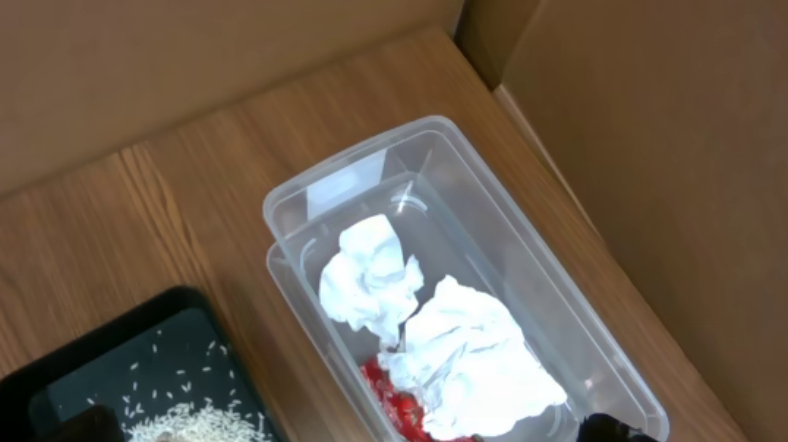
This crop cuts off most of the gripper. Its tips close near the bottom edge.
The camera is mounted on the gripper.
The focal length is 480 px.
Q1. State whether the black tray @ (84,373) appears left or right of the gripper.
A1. left

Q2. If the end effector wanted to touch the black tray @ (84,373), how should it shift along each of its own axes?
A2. 23.4 cm left, then 19.3 cm down, then 25.5 cm forward

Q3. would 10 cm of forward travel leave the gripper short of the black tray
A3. Yes

